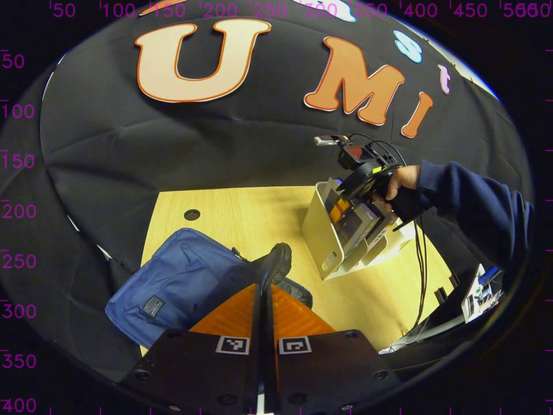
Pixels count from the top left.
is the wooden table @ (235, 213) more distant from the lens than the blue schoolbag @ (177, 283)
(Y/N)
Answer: Y.
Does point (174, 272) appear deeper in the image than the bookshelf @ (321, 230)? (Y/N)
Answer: N.
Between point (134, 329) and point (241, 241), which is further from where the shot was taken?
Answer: point (241, 241)
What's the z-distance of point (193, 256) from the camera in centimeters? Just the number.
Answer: 34.5
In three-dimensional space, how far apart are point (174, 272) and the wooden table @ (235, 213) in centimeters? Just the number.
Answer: 34.1
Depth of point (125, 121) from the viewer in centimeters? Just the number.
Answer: 31.7
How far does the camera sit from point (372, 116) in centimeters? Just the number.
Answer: 52.4
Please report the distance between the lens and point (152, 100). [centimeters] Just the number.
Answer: 31.2
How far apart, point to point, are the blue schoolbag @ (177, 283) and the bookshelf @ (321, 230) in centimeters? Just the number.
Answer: 38.3
